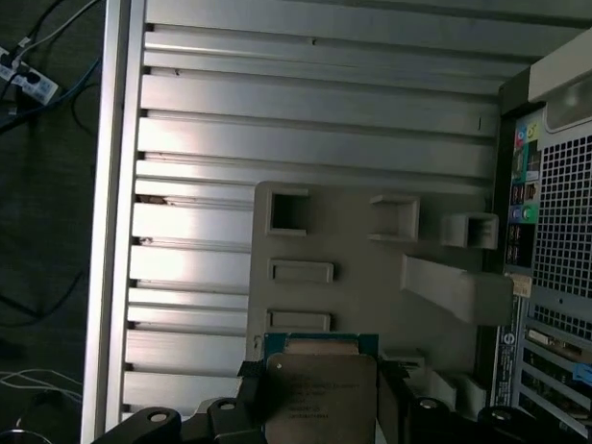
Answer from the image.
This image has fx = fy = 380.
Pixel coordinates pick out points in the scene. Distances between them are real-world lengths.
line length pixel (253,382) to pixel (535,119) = 0.32 m.
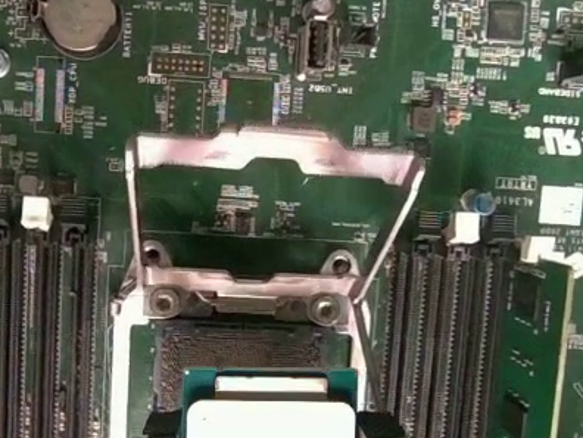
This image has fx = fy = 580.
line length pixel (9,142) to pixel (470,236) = 0.13 m.
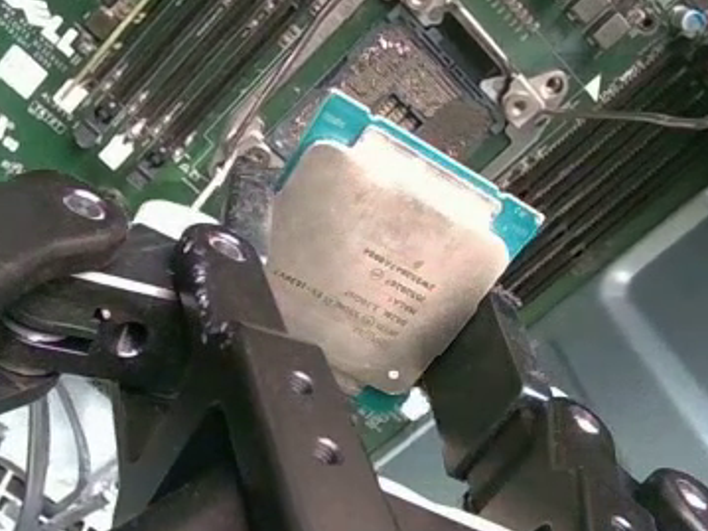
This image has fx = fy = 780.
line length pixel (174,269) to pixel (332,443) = 0.04 m.
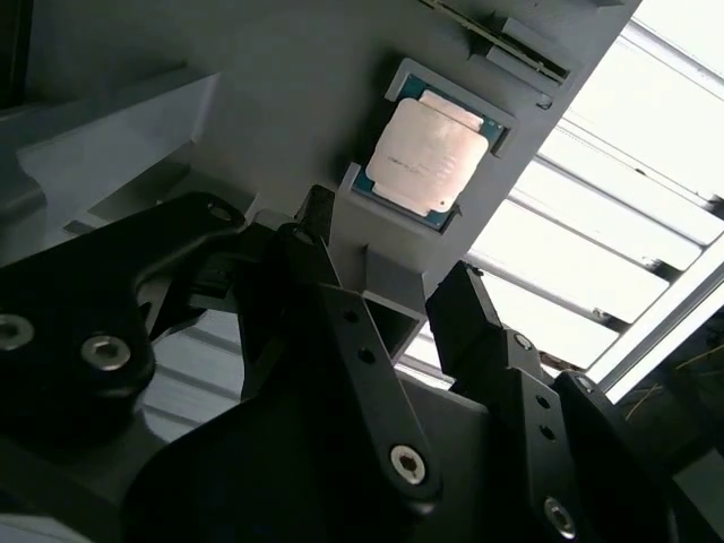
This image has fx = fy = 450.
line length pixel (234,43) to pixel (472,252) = 0.15 m.
